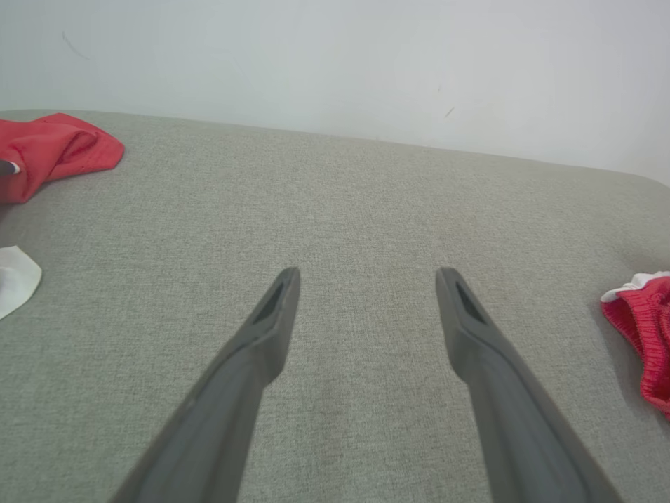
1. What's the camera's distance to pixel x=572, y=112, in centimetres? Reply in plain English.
From the lens, pixel x=572, y=112 is about 60.7cm away.
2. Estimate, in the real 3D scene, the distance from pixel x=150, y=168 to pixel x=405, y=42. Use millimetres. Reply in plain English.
Between pixel x=150, y=168 and pixel x=405, y=42, the distance is 413mm.
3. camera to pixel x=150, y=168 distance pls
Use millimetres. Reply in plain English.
From the viewpoint of this photo, pixel x=150, y=168 is 312mm away.
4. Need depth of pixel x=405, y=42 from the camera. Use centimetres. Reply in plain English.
From the viewpoint of this photo, pixel x=405, y=42 is 50.5cm away.
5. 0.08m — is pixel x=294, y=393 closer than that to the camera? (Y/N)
N
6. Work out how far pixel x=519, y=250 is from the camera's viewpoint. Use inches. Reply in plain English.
Along the camera's viewing axis, pixel x=519, y=250 is 11.8in out.
